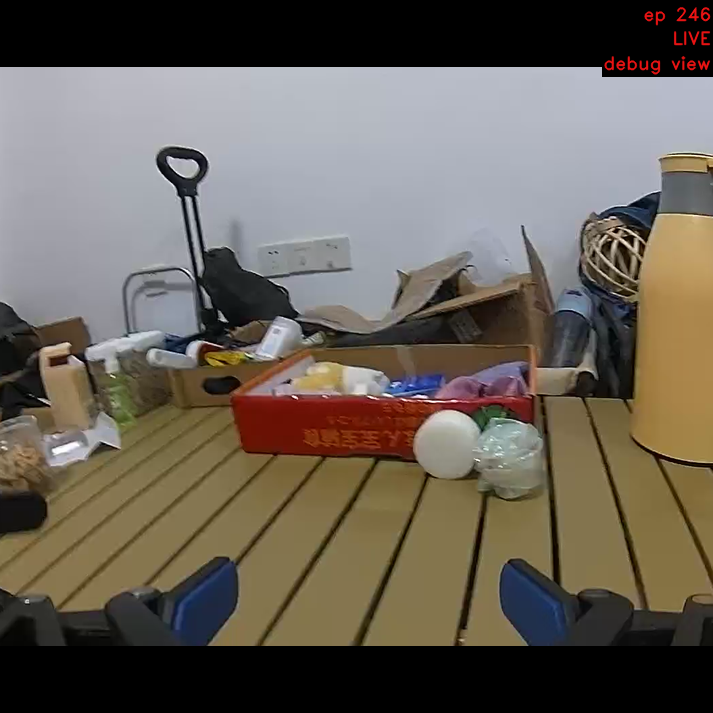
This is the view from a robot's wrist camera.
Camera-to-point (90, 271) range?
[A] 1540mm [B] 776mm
[A] 1540mm
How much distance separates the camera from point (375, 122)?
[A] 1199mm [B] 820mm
[A] 1199mm
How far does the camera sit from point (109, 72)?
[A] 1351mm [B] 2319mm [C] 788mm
[A] 1351mm
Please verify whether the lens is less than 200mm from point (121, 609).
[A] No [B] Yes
[B] Yes
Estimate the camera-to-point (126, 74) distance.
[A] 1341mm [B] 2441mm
[A] 1341mm
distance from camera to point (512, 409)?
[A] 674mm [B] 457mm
[B] 457mm
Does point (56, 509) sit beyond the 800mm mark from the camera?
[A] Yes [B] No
[B] No
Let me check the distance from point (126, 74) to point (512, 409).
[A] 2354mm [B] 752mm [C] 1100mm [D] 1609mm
[D] 1609mm
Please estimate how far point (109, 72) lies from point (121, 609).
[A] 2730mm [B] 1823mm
[B] 1823mm
